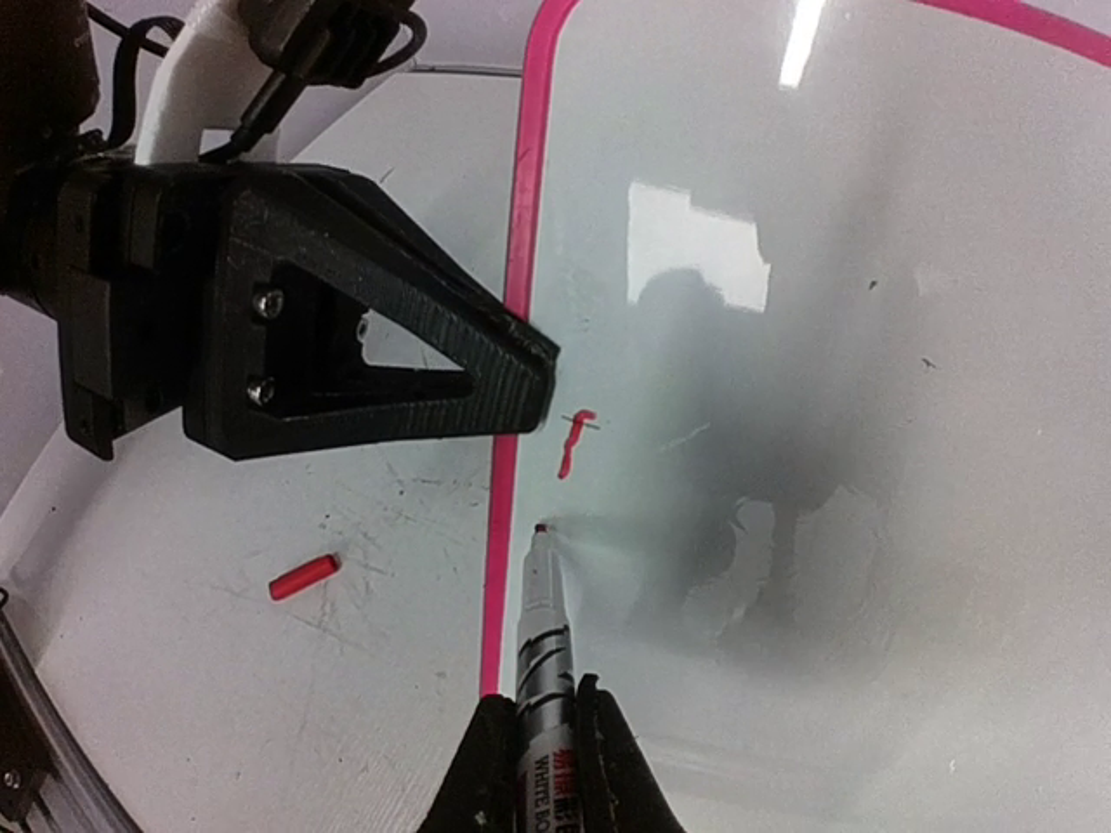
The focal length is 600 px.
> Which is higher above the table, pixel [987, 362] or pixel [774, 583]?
pixel [987, 362]
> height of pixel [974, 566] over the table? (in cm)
around 16 cm
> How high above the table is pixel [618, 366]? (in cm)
around 19 cm
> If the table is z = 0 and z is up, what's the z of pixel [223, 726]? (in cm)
around 0 cm
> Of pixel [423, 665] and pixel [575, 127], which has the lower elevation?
pixel [423, 665]
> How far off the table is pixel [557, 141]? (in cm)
around 22 cm
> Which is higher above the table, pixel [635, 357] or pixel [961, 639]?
pixel [635, 357]
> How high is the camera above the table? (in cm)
around 28 cm
